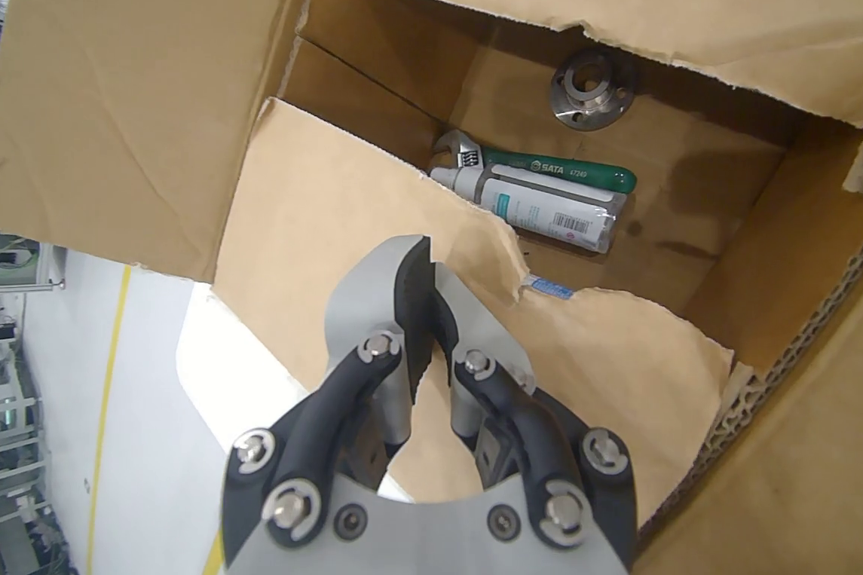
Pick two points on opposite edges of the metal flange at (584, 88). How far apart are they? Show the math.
Physical size ≈ 5.7 cm
Edges: (552, 77), (630, 105)
Apparent size = √((630 - 552)² + (105 - 77)²) = 83 px
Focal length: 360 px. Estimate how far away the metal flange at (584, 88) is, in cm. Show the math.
Depth = focal length · physical size / apparent size = 360 · 5.7 / 83 = 24.7 cm
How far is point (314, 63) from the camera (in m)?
0.19
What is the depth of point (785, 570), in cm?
7.3
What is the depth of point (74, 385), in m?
2.77
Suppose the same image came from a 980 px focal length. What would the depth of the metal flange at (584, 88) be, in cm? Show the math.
Depth = focal length · physical size / apparent size = 980 · 5.7 / 83 = 67.3 cm
